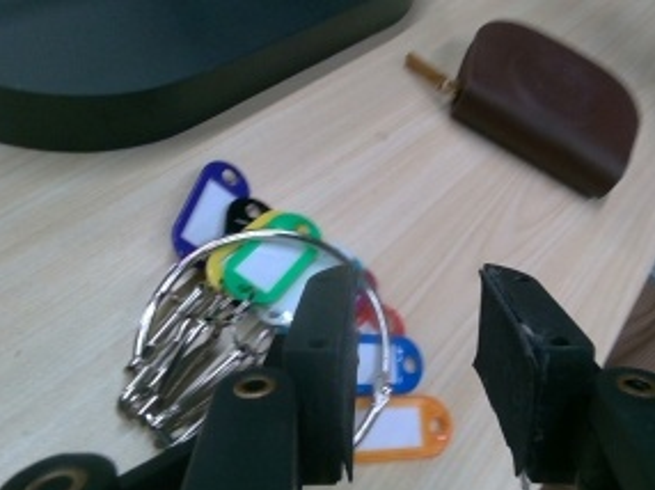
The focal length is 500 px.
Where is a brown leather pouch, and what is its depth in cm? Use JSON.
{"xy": [537, 99], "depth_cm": 26.1}
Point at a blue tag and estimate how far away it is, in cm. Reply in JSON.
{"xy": [221, 186], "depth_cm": 19.3}
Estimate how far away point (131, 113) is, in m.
0.180
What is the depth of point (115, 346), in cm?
16.1
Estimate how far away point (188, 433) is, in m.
0.154
